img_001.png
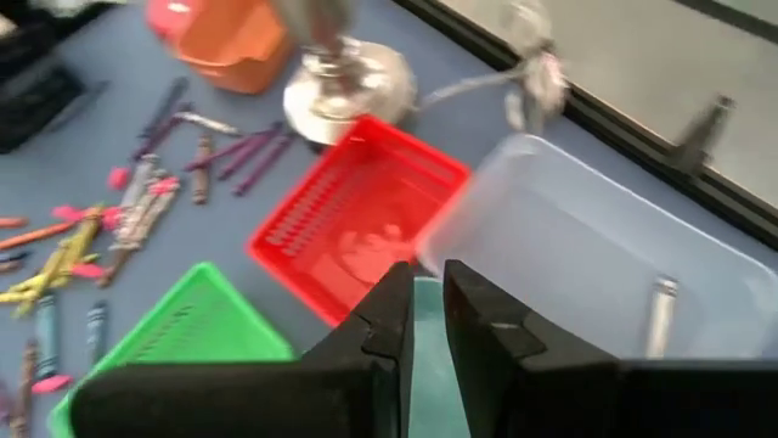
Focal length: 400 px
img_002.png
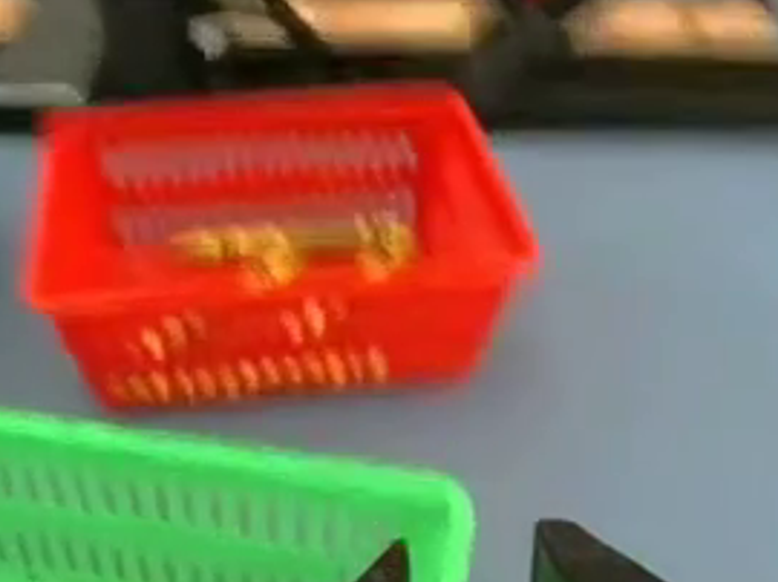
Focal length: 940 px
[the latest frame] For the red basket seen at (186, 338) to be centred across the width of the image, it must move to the right.
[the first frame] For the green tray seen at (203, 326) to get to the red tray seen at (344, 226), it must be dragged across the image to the right.
